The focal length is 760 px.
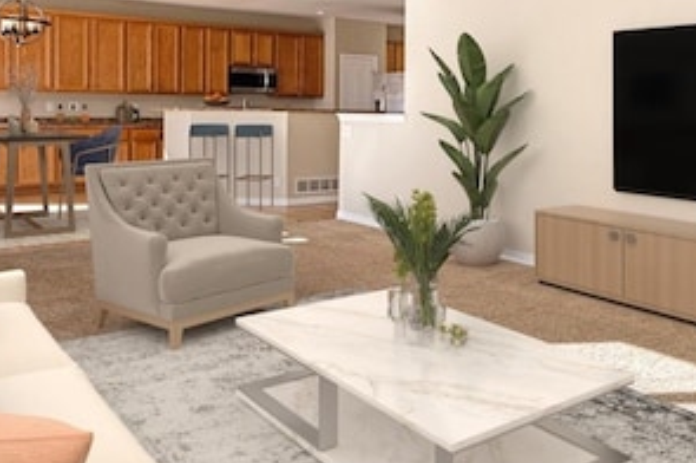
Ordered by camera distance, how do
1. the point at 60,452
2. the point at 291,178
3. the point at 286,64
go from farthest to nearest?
1. the point at 286,64
2. the point at 291,178
3. the point at 60,452

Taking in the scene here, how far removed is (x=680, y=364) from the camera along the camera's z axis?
345 cm

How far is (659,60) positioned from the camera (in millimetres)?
4395

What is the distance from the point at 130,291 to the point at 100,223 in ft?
1.37

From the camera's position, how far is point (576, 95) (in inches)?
202

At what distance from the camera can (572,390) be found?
7.37 ft

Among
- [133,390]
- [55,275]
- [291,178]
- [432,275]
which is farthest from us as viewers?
[291,178]

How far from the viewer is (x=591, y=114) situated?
5.03 metres

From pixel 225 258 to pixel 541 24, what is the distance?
2.90 m

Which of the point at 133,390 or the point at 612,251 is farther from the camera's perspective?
the point at 612,251

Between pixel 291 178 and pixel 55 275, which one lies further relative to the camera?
pixel 291 178

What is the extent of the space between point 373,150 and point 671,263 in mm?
3944

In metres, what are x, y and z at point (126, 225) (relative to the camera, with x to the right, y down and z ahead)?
(-1.10, -0.05, 4.12)

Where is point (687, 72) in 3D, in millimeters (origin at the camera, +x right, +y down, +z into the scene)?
(2036, -943, 4219)

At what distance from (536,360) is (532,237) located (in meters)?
3.25

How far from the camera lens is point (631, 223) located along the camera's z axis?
4.40m

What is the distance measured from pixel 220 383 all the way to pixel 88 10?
8242 mm

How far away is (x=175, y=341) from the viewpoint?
397 centimetres

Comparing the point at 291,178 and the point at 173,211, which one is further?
the point at 291,178

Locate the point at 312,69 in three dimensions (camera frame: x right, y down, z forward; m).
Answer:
(-0.52, -2.53, 11.78)

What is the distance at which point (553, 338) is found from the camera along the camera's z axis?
392 centimetres

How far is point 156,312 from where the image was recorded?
4022 mm

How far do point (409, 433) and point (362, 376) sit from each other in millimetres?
519
